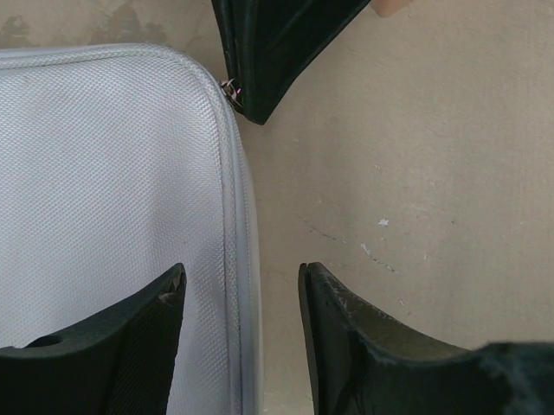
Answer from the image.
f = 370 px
[request] Find which of pixel 196,109 and pixel 345,131 lies farther from the camera.
[reply] pixel 345,131
[request] Pick the farther one: pixel 543,264 or pixel 149,317.
[reply] pixel 543,264
[request] Of the two, pixel 421,79 and pixel 234,313, which one is farther back?
[reply] pixel 421,79
